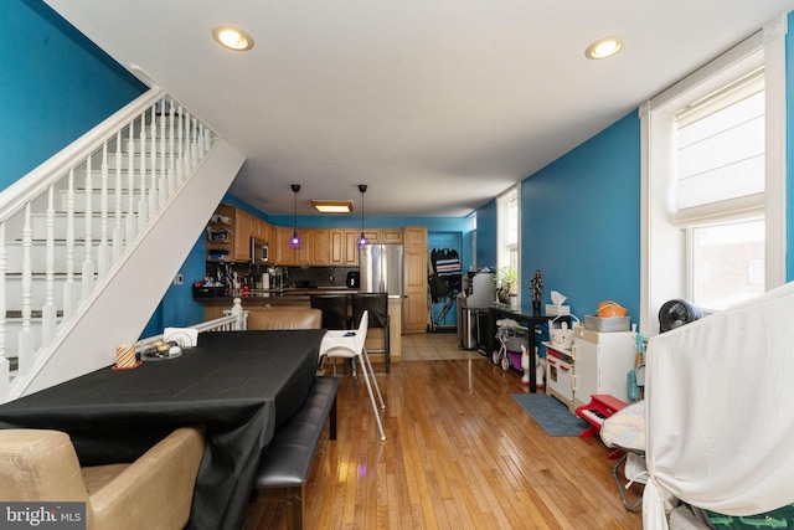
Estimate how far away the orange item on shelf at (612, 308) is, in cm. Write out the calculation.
Endpoints: (596, 311), (628, 310)
Actual span: about 26.3 cm
Span in pixels = sqrt((628 - 596)^2 + (311 - 310)^2) = 32 px
Focal length: about 330 px
Distance from the camera = focal length * actual span / span in pixels = 330 * 26.3 / 32 = 271.2 cm
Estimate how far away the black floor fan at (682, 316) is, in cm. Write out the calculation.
Endpoints: (659, 329), (701, 313)
Actual span: about 28.5 cm
Span in pixels = sqrt((701 - 659)^2 + (329 - 313)^2) = 45 px
Distance from the camera = focal length * actual span / span in pixels = 330 * 28.5 / 45 = 209.0 cm
